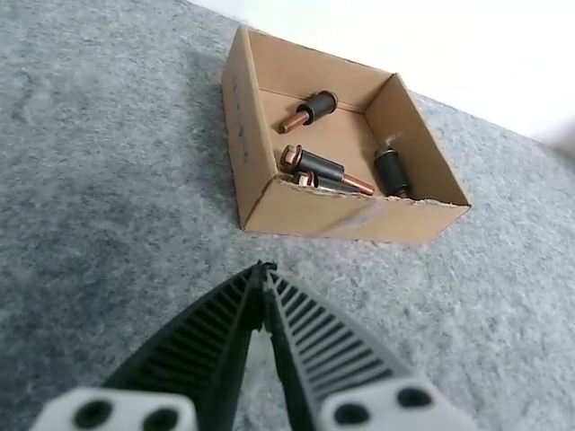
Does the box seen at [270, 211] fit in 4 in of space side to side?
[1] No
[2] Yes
[1] No
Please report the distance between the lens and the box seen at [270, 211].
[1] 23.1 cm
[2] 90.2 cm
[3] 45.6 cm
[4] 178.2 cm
[1] 23.1 cm
